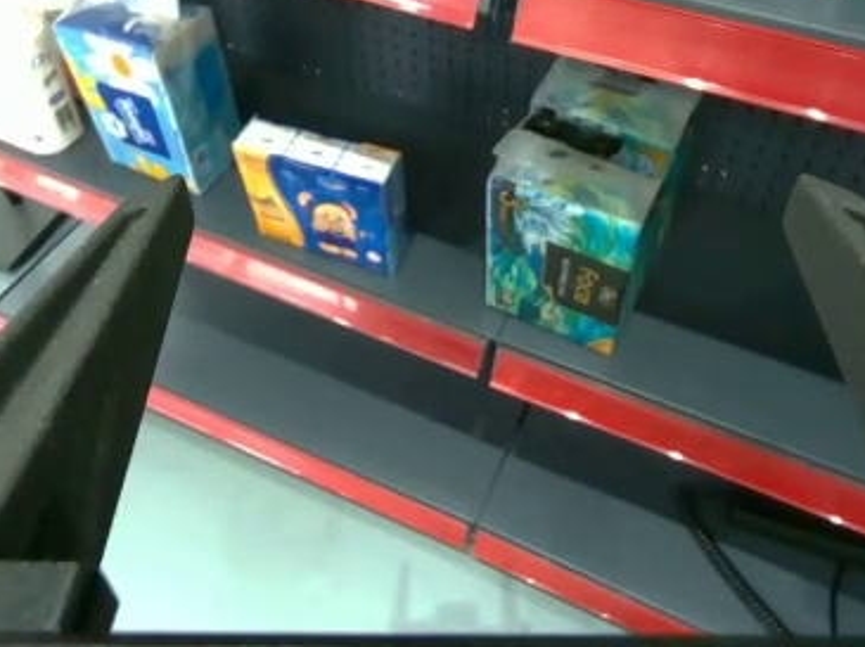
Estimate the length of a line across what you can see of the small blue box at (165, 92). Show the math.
Physical size ≈ 15.3 cm
Opposite edges: (90, 114), (225, 76)
Apparent size = √((225 − 90)² + (114 − 76)²) = 140 px
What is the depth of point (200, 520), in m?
1.137
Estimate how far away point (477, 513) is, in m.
0.981
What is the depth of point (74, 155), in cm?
90.7
